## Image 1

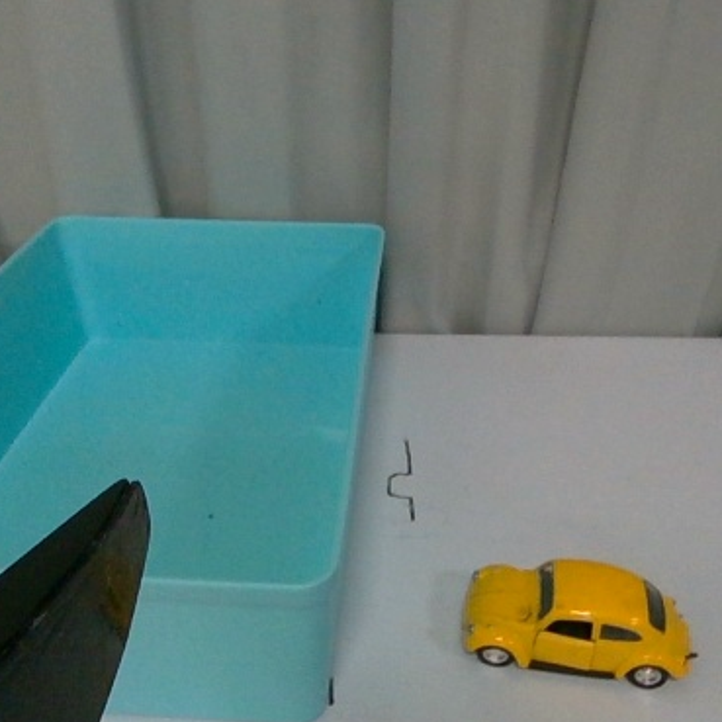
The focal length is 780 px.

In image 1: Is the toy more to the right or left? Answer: right
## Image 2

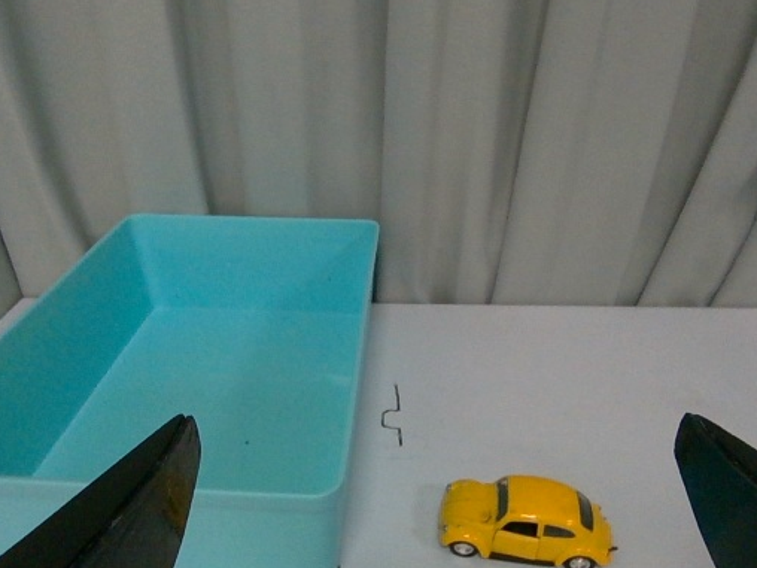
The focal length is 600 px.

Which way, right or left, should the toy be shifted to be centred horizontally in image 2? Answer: left
